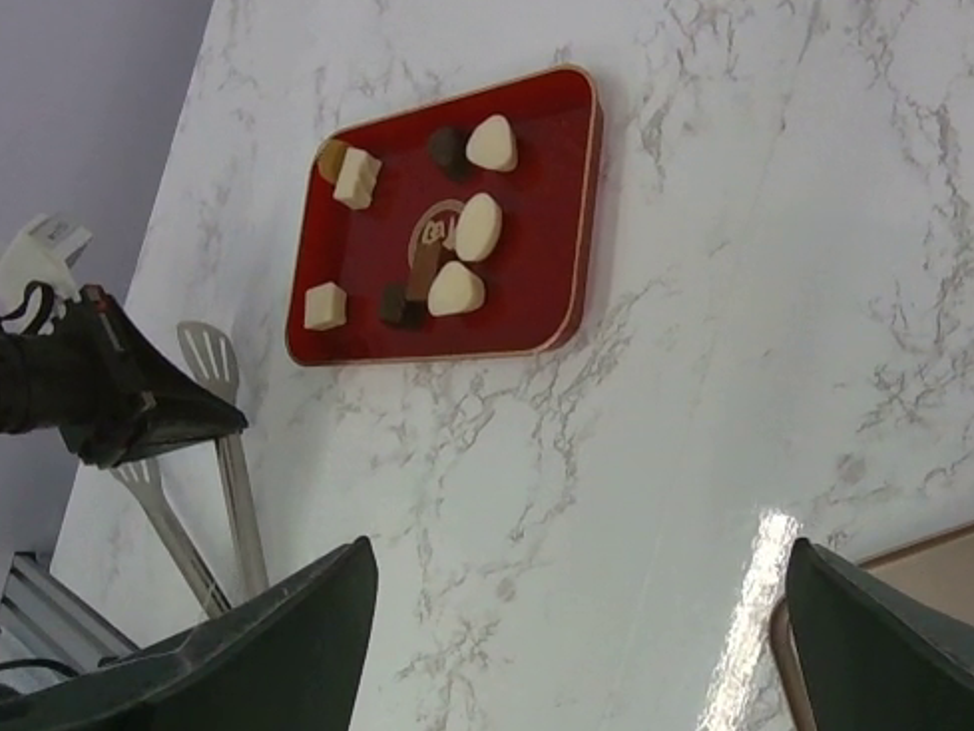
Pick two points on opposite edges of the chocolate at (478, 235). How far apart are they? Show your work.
True size ≈ 4.0 cm
Edges: (478, 194), (478, 261)
Size in the image = 261 - 194 = 67 px
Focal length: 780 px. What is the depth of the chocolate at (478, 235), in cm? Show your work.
Depth = focal length × true size / size in the image = 780 × 4.0 / 67 = 46.6 cm
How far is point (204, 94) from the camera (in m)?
0.683
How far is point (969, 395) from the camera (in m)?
0.316
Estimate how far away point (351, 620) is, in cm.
13.4
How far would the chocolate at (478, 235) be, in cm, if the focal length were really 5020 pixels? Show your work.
Depth = focal length × true size / size in the image = 5020 × 4.0 / 67 = 299.7 cm
